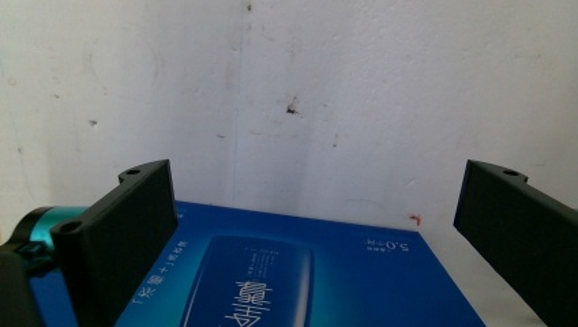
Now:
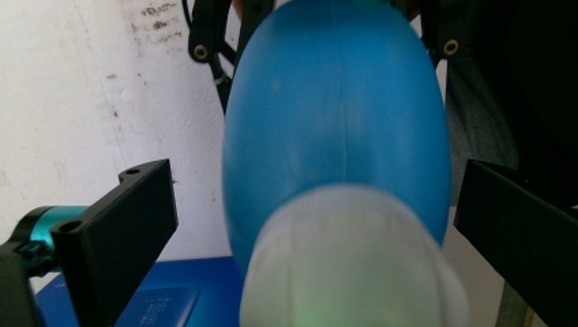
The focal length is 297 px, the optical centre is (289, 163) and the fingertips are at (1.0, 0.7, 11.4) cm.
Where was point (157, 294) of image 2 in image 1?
[256, 244]
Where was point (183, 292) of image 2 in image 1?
[290, 248]
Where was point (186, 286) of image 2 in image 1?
[289, 242]
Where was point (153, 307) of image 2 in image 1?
[257, 257]
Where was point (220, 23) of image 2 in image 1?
out of view
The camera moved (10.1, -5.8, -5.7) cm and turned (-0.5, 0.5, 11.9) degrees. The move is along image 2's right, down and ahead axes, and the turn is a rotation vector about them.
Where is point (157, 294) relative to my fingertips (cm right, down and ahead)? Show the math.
In image 1: (256, 244)
Lens distortion: small
Corrected for the turn = (256, 244) rotated by (0.5, -0.5, -11.9) degrees = (271, 247)
Disparity in x = 271 - 157 = 114 px
Pixels from centre = 271 - 289 = -18 px
Depth = (focal length * move right - pixels from centre * move ahead) / disparity = (297 * 10.1 - (-18) * (-5.7)) / 114 = (2999.7 - 102.6) / 114 = 2897.1 / 114 = 25.4 cm
Right of the camera = (x - centre x) * depth / focal length = (157 - 289) * 25.4 / 297 = -11.3 cm
Down from the camera = (y - centre y) * depth / focal length = (294 - 163) * 25.4 / 297 = 11.2 cm
From the fingertips = (right, down, depth) - fingertips = (-11.3, 11.2, 25.4) - (1.0, 0.7, 11.4) = (-12.3, 10.5, 14.0) cm
Would closing now pinch that exact spot? no
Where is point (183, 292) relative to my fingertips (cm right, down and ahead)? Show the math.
In image 1: (290, 248)
Lens distortion: small
Corrected for the turn = (290, 248) rotated by (0.5, -0.5, -11.9) degrees = (305, 243)
Disparity in x = 305 - 183 = 122 px
Pixels from centre = 305 - 289 = 16 px
Depth = (focal length * move right - pixels from centre * move ahead) / disparity = (297 * 10.1 - 16 * (-5.7)) / 122 = (2999.7 - (-91.2)) / 122 = 3090.9 / 122 = 25.3 cm
Right of the camera = (x - centre x) * depth / focal length = (183 - 289) * 25.3 / 297 = -9.0 cm
Down from the camera = (y - centre y) * depth / focal length = (292 - 163) * 25.3 / 297 = 11.0 cm
From the fingertips = (right, down, depth) - fingertips = (-9.0, 11.0, 25.3) - (1.0, 0.7, 11.4) = (-10.0, 10.3, 13.9) cm
Would closing now pinch that exact spot? no
